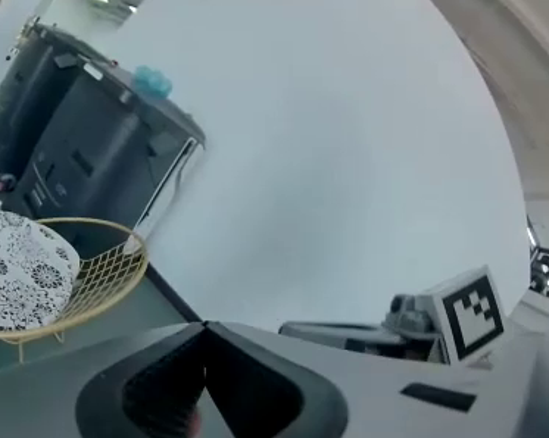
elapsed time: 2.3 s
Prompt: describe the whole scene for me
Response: a gripper's dark fingers show at the bottom, with a big plain white surface filling most of the view. on the left there's a yellow wire basket holding something patterned, near some dark grey bulky items with a light blue thing on top. a black and white square marker sits on the right.

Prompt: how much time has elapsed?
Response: 2.3 s

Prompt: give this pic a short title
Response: gripper view of a cluttered workspace

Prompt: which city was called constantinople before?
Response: istanbul was once known as constantinople.

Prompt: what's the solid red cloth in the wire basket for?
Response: it's not solid red, it's white with a dark pattern

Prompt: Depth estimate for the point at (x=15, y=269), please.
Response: approx. 33.4 centimeters

